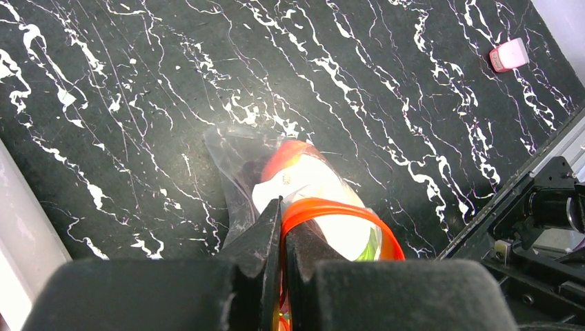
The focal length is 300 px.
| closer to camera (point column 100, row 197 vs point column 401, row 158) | point column 100, row 197 |
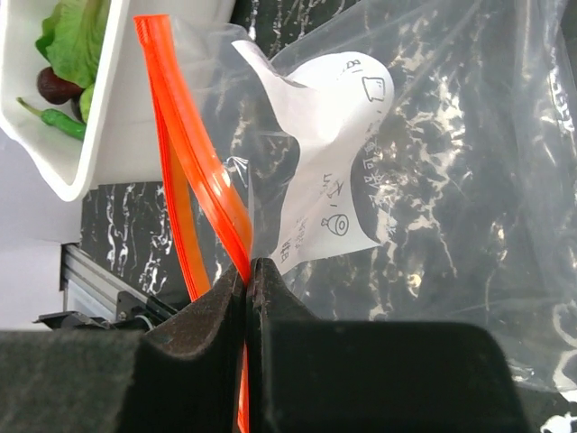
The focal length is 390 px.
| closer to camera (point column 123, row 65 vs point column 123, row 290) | point column 123, row 65 |
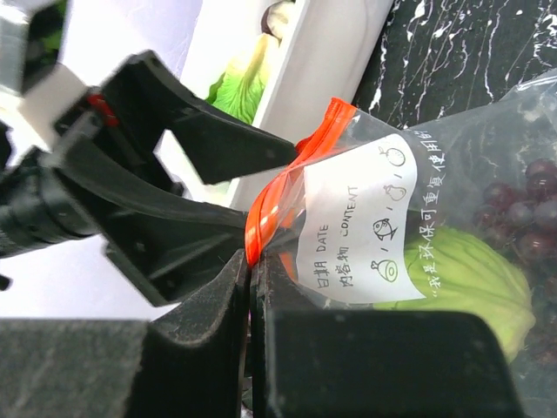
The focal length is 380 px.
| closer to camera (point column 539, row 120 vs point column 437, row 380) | point column 437, row 380 |
